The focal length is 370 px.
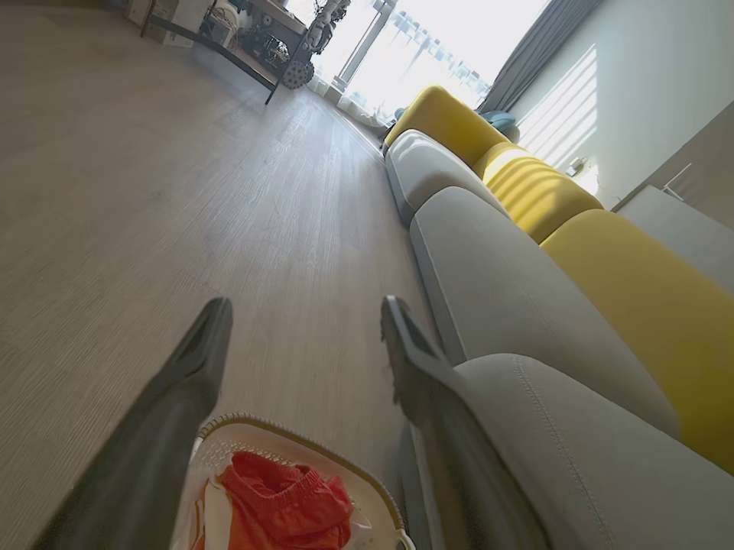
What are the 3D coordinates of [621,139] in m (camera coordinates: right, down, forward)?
(1.560, -0.835, 2.471)

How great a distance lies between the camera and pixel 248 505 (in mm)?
402

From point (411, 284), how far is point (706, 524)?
3.755ft

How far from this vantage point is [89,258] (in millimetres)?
641

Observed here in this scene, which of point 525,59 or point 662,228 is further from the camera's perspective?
point 525,59

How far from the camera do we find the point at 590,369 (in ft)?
3.056

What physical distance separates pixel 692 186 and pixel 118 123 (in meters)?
2.720

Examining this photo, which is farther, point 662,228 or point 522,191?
point 522,191

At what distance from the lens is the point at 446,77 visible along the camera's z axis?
3.931 m

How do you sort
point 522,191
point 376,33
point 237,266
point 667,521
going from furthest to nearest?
point 376,33
point 522,191
point 237,266
point 667,521

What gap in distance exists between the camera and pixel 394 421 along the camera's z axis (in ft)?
2.856

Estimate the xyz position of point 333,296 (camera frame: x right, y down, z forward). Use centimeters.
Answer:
(-10.1, 6.5, 110.7)

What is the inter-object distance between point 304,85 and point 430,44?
1.291m

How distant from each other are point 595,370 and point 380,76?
12.336 ft

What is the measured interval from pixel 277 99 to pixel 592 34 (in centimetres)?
282.9

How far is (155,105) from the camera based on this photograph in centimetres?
130.6

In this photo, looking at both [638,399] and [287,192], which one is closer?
[638,399]

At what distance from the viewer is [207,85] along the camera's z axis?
187.2cm

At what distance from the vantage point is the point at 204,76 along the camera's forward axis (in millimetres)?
1957

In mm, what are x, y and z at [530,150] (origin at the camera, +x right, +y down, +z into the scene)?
(1350, -1045, 3312)

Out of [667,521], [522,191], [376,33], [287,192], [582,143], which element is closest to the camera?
[667,521]

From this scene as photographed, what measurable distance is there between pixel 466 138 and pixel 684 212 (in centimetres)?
163.4

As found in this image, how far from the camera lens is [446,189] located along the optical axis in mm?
1865
